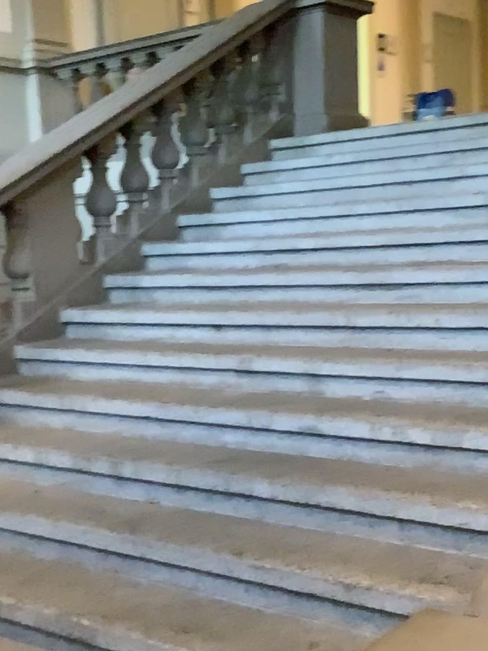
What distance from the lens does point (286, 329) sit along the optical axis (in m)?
4.36

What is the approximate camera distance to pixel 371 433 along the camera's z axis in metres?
3.43

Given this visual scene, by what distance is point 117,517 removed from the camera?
3.44 meters

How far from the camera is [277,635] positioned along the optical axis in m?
2.69

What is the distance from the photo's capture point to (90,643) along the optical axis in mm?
2902

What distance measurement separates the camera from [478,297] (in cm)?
411

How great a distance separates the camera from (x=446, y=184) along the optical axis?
510cm

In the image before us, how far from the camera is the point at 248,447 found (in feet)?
11.7

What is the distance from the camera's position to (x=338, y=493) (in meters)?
3.18
